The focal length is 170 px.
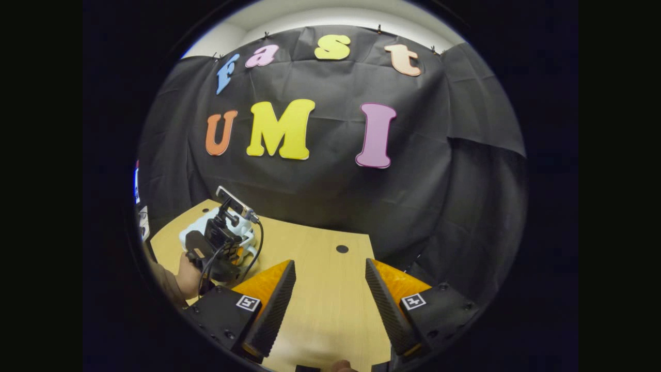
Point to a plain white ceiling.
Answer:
(330, 15)

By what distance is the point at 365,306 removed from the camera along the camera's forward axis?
1.433 feet

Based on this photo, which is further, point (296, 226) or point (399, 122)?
point (296, 226)

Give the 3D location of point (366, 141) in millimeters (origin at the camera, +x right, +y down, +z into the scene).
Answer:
(173, -303, 694)

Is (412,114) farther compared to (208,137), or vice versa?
(208,137)

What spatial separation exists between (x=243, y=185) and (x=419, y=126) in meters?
0.978

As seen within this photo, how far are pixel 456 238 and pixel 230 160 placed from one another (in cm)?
135.6

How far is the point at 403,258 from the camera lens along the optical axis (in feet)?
3.059

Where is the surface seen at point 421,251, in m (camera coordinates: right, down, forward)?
(0.605, 0.366, 0.930)

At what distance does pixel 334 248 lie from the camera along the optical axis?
737 mm

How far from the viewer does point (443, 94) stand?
1.889 feet

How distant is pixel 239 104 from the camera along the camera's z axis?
28.72 inches

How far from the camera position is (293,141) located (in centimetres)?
74.0

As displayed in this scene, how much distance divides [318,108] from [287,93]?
19.5 centimetres

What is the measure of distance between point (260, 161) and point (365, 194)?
0.559 m

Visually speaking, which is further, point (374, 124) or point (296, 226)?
point (296, 226)

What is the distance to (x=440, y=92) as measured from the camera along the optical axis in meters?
0.576

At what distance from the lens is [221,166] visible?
0.865 metres
